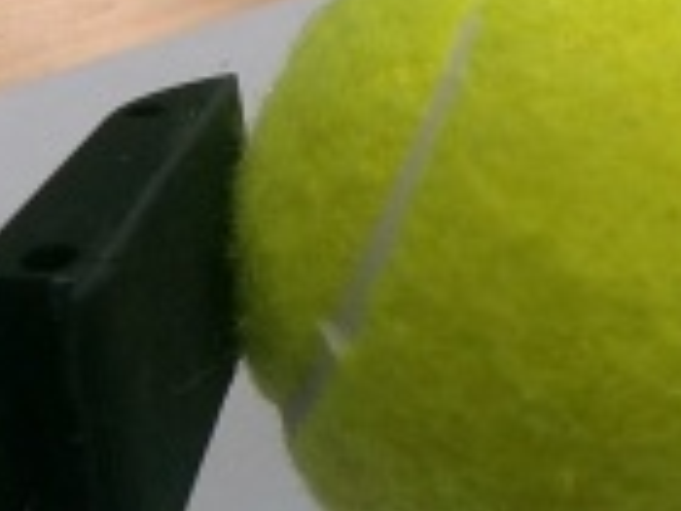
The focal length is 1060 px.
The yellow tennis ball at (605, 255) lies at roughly 7.6 cm from the camera.
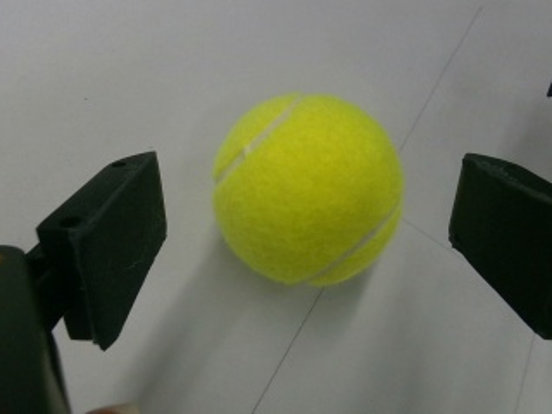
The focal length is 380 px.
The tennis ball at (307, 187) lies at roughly 10.4 cm from the camera.
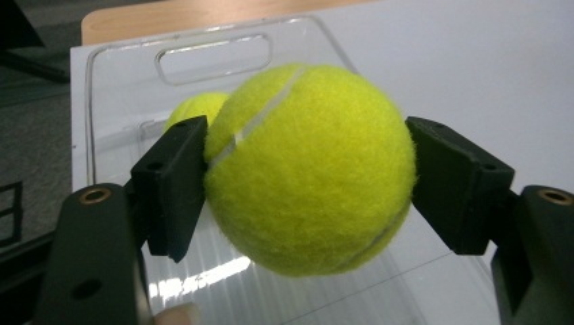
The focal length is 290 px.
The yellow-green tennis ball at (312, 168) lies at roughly 7.9 cm from the camera.
